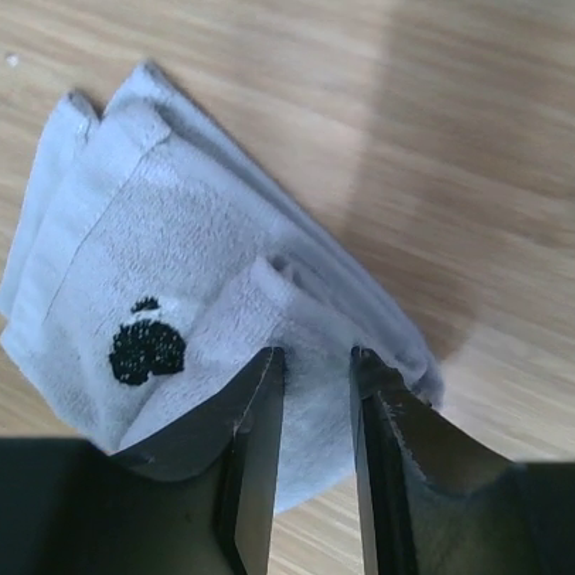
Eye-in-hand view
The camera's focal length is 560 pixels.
(1) Can you tell me the distance from the gripper's fingers to the towel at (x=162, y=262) in inches? Digits only.
Solution: 2.3
